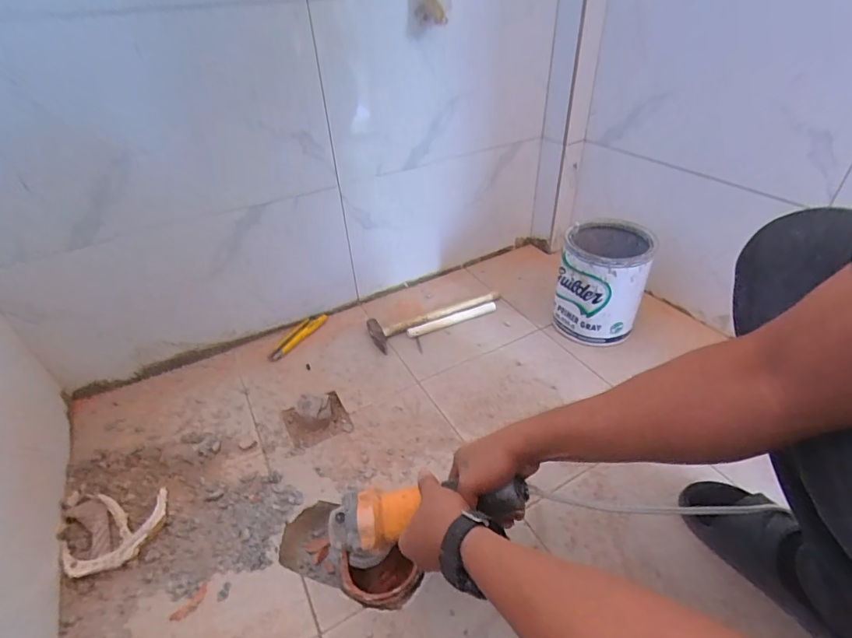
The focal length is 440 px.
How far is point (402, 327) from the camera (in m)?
0.988
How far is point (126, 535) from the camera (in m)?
0.604
